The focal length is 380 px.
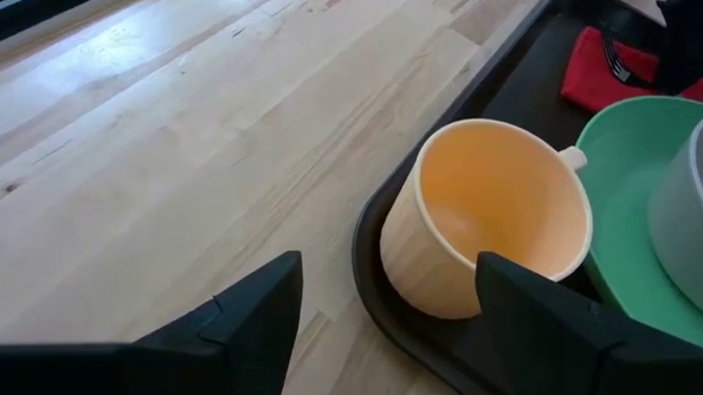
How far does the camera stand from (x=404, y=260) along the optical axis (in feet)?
0.632

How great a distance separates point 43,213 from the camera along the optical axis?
231 mm

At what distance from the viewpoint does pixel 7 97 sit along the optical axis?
0.266 meters

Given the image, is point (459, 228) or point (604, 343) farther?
point (459, 228)

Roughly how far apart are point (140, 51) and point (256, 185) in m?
0.152

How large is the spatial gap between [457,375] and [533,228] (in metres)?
0.092

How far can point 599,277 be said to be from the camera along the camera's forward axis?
0.223 m

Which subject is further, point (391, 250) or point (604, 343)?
point (391, 250)

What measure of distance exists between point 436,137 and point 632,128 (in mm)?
229

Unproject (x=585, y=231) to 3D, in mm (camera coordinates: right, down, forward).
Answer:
(105, 15, 168)

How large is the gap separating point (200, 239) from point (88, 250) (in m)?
0.062

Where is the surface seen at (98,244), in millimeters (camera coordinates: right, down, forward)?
(-149, 28, 227)

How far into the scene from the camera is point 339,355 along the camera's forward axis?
8.48 inches

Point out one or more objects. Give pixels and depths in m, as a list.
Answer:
- cup [488, 214]: 0.239 m

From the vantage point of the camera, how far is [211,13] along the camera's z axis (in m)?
0.336

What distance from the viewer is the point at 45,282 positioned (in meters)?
0.212

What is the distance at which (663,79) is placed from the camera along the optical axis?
358mm

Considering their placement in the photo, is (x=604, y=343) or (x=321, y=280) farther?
(x=321, y=280)
